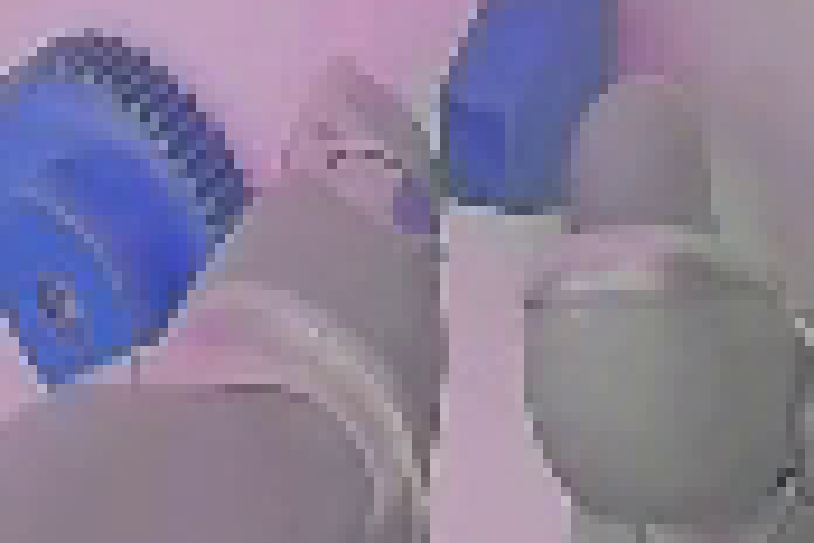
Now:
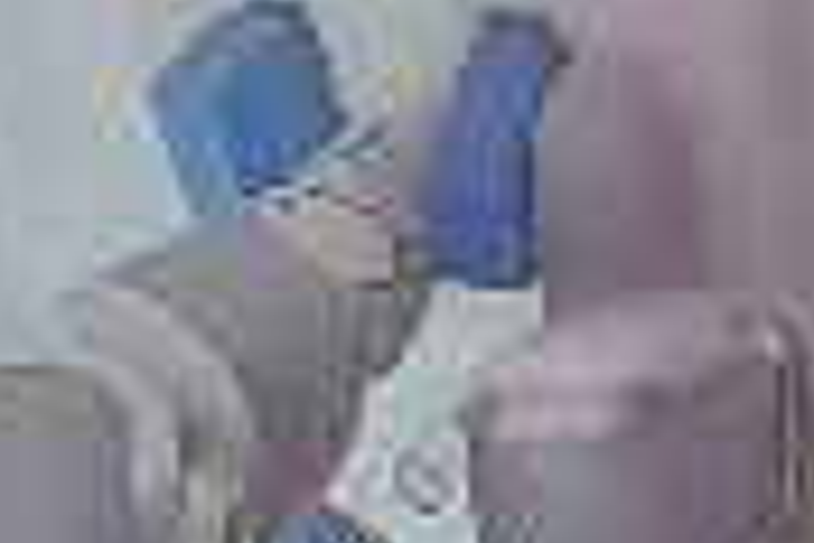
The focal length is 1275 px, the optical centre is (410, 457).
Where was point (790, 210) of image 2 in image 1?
out of view
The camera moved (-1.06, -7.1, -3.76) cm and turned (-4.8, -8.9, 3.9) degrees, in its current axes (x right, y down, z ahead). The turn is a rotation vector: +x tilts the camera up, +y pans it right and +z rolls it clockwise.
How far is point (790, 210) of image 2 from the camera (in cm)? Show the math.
Match in image 1: out of view, so can't triangulate
Depth by eye ~ 12.3 cm
